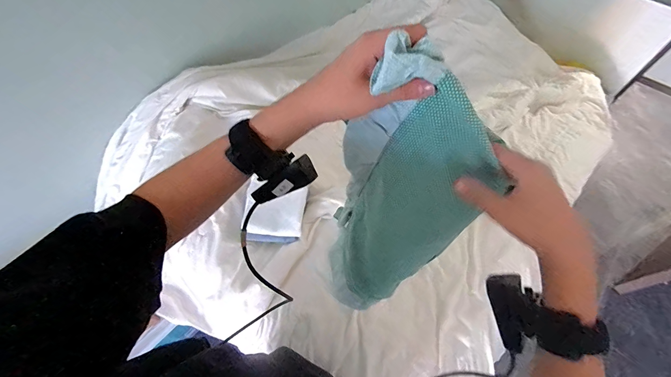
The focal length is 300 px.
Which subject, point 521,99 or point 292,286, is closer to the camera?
point 292,286

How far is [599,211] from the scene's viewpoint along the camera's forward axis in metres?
1.716

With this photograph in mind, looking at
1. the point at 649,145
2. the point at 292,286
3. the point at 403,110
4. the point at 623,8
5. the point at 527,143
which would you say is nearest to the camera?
the point at 403,110

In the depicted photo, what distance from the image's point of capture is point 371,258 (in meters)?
0.427

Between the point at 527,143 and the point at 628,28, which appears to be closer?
the point at 527,143

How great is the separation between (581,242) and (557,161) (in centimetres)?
109.9

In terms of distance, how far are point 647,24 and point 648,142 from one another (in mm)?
957

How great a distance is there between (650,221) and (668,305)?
1.962 ft

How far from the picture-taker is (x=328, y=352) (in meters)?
0.755

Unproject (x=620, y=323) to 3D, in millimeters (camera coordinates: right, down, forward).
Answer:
(1250, 593, 1325)

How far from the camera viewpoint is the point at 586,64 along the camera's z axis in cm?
140.4

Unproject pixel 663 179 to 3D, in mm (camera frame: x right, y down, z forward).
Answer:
(1810, -48, 1667)

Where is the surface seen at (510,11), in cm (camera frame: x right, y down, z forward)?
(81.3, -82.5, 140.7)

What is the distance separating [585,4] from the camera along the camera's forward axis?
1.331 meters

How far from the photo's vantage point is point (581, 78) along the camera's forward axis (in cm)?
124.6

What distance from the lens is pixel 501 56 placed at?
4.145 ft

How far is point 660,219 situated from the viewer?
162.6 centimetres

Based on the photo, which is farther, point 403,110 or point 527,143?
point 527,143

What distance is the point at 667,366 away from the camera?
1.226 m

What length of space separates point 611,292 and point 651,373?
0.320 m

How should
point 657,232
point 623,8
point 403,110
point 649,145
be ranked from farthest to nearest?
point 649,145 > point 657,232 > point 623,8 > point 403,110

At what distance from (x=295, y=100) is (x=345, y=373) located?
0.710m

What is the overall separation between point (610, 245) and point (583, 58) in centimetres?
104.4
